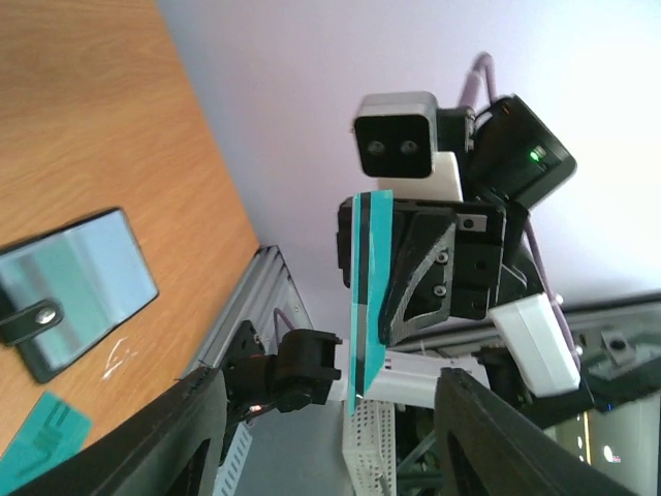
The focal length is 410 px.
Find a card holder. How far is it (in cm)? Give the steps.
Pixel: (76, 279)
Endpoints: (44, 235), (92, 347)
Apparent span = sqrt((92 - 44)^2 + (347 - 235)^2) = 122 px
Physical span: about 10.2 cm
Depth = focal length * physical span / apparent span = 410 * 10.2 / 122 = 34.3 cm
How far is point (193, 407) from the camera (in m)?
0.078
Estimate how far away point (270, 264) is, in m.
0.747
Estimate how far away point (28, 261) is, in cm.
30.8
